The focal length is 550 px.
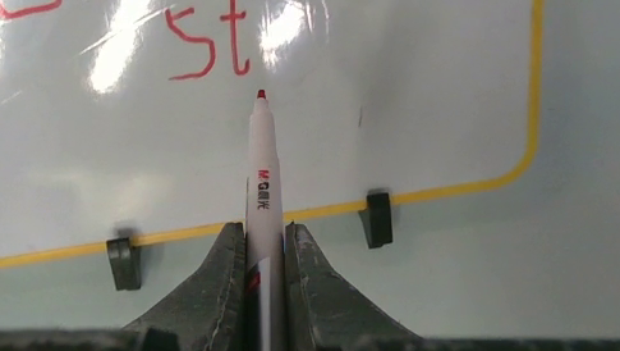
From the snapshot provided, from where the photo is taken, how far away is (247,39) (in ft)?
0.937

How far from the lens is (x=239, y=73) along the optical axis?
0.956ft

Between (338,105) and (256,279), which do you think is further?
(338,105)

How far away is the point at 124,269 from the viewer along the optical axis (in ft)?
1.007

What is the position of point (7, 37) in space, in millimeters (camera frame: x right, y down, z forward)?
(-153, -69, 266)

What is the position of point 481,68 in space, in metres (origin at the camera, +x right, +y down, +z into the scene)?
(0.094, -0.059, 0.310)

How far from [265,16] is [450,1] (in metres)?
0.098

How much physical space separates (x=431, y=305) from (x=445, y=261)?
0.094 feet

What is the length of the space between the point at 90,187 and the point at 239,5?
0.129 meters

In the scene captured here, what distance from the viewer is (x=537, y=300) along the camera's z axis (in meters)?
0.331

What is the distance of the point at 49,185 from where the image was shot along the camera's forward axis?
296mm

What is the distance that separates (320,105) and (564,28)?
232 millimetres

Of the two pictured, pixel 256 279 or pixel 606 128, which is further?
pixel 606 128

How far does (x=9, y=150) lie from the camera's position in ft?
0.936

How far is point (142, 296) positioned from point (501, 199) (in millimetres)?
232

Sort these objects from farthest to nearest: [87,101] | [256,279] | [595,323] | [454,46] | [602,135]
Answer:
[602,135]
[595,323]
[454,46]
[87,101]
[256,279]

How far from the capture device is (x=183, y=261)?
0.332 m

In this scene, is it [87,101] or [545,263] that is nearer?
[87,101]

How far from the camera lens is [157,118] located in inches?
11.52

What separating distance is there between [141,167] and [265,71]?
87 millimetres

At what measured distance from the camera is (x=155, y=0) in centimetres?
27.1

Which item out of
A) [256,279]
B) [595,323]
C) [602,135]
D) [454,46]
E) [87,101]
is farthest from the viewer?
[602,135]

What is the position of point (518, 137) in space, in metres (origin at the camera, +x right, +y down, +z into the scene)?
(0.120, -0.022, 0.328)
